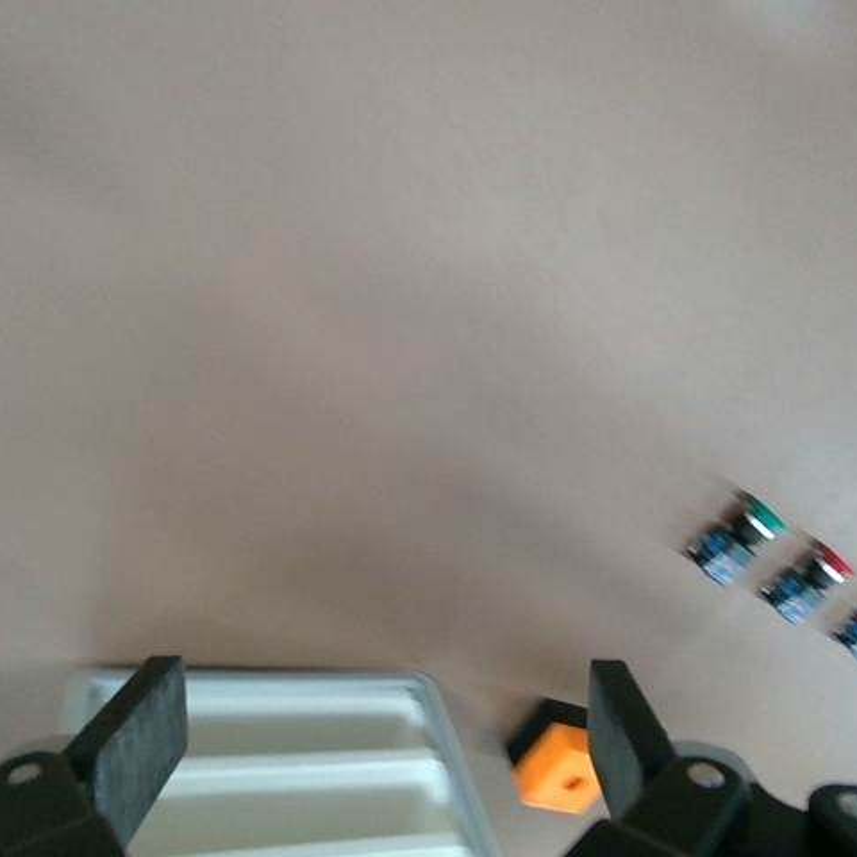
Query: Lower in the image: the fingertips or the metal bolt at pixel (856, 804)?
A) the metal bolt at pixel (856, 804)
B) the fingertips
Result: A
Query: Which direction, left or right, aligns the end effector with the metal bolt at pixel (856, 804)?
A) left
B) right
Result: B
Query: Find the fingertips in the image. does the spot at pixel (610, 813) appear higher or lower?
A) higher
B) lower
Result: B
